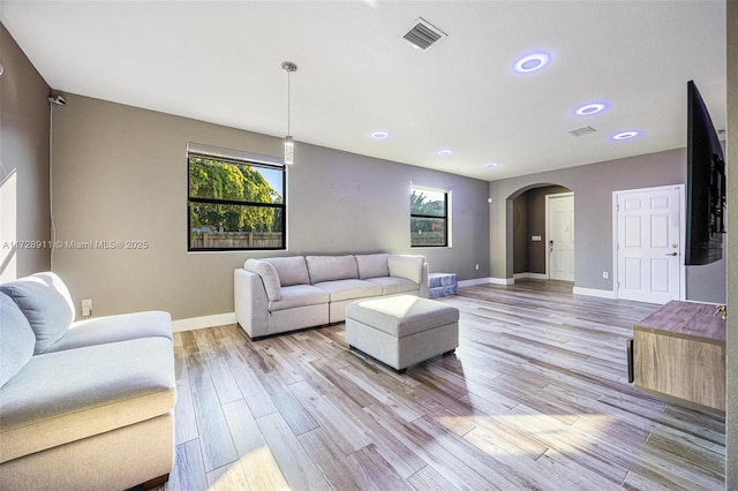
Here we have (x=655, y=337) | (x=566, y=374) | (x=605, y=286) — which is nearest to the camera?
(x=655, y=337)

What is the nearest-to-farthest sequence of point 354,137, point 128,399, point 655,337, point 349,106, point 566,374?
point 128,399 < point 655,337 < point 566,374 < point 349,106 < point 354,137

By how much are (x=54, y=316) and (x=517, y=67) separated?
363 centimetres

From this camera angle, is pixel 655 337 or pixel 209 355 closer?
pixel 655 337

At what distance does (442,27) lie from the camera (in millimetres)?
2020

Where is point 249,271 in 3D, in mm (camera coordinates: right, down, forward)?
(-1375, 299, 3484)

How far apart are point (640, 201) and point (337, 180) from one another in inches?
199

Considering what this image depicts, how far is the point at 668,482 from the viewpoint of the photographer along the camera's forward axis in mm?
1325

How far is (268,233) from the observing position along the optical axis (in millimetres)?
4156

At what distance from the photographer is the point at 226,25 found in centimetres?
203

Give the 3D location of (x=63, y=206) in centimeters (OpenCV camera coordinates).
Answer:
(-294, -37, 291)

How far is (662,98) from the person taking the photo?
299 cm

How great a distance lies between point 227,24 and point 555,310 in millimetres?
5045

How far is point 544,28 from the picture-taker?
79.3 inches

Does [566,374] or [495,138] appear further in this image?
[495,138]

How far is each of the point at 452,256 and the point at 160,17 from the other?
5785 millimetres

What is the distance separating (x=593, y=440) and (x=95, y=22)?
3941 mm

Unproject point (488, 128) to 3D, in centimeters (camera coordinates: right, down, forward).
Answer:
(151, -148, 383)

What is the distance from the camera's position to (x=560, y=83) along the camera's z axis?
2.72 m

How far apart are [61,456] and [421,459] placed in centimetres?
146

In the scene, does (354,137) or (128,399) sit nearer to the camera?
(128,399)

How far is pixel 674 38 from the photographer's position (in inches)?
83.0

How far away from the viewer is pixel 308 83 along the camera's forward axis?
2.74 metres
